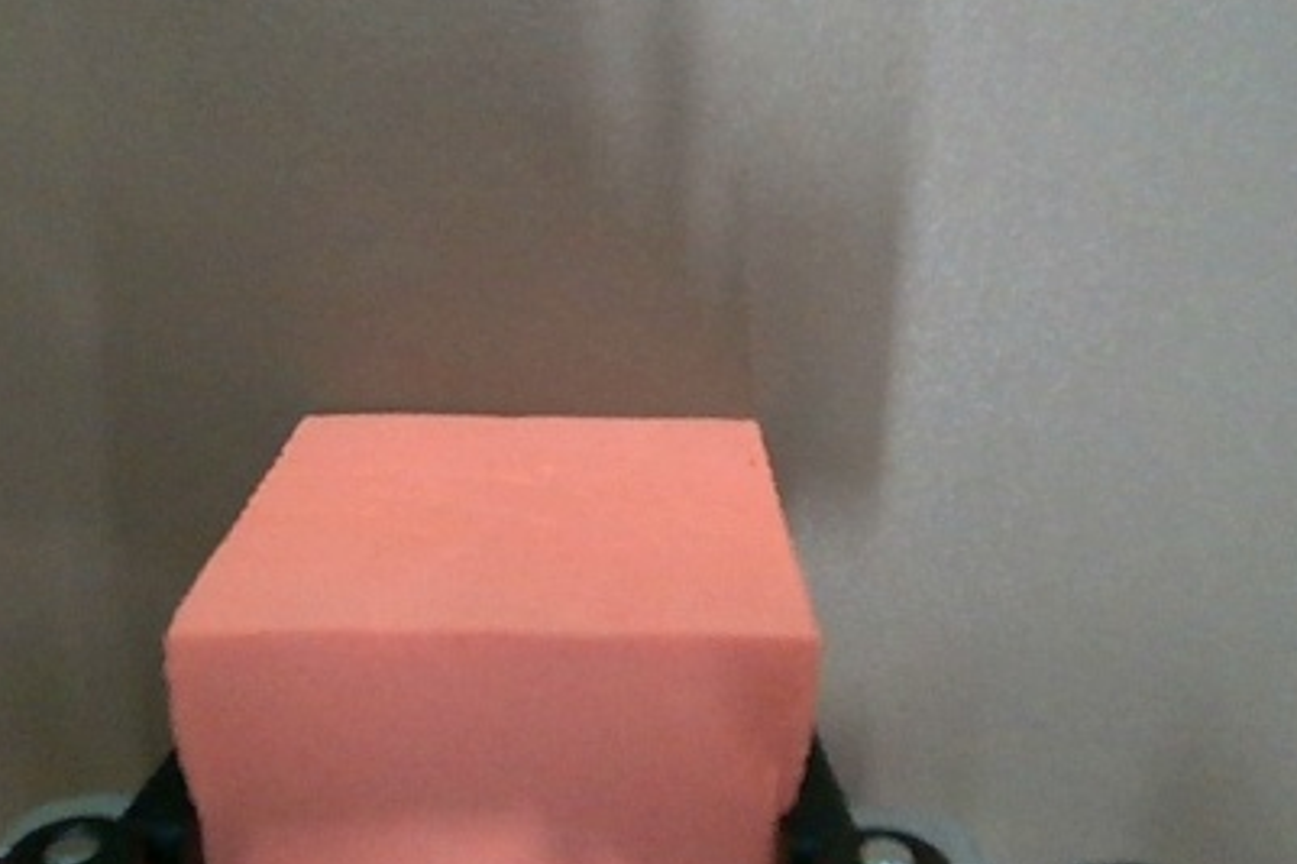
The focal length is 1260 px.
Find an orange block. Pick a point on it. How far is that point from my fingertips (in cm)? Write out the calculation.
Where the fingertips would meet: at (513, 776), depth ≈ 16.4 cm
Orange block: at (493, 661), depth ≈ 11.5 cm
Ahead = object depth - fingertip depth = 11.5 - 16.4 = -4.9 cm
Right of the fingertips ≈ 0.1 cm
Down from the fingertips ≈ -2.9 cm
Straight-line distance = √(ahead² + right² + down²) = √((-4.9)² + 0.1² + (-2.9)²) = 5.7 cm
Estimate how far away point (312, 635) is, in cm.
11.5
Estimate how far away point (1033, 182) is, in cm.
16.2
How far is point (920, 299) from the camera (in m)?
0.167
